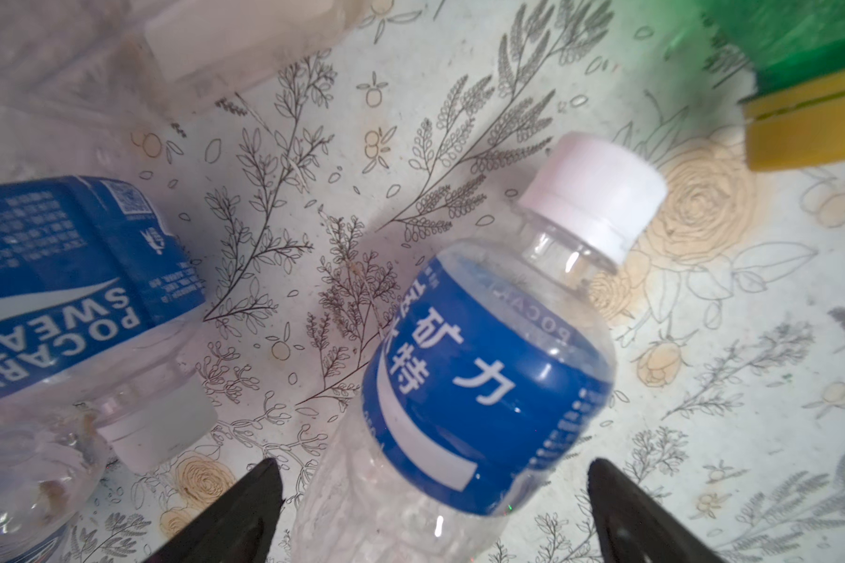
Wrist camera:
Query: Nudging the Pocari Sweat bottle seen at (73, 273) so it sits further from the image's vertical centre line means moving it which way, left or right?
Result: left
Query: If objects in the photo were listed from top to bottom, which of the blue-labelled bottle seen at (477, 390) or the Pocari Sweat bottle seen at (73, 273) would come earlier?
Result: the Pocari Sweat bottle
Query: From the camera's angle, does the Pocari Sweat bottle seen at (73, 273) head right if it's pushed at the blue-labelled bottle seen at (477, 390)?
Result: yes
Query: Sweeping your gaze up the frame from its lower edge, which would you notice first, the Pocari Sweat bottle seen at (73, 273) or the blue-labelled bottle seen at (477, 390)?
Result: the blue-labelled bottle
